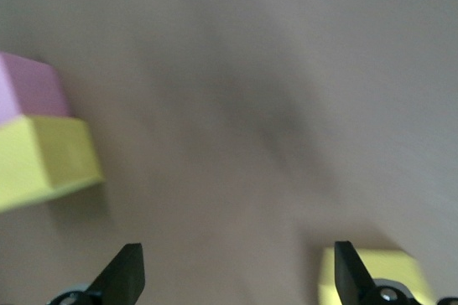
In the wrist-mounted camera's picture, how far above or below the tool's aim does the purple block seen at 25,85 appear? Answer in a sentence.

According to the wrist camera, the purple block seen at 25,85 sits relative to the claw's center line at 8.3cm up.

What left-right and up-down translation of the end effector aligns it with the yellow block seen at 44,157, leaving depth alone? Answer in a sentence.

In the wrist camera view, aligning the jaws with the yellow block seen at 44,157 takes a move of 15.2cm to the left and 2.9cm up.

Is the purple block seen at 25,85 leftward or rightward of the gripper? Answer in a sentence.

The purple block seen at 25,85 lies to the gripper's left.

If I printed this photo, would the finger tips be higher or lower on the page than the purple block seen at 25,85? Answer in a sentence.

The finger tips are lower in the photo.

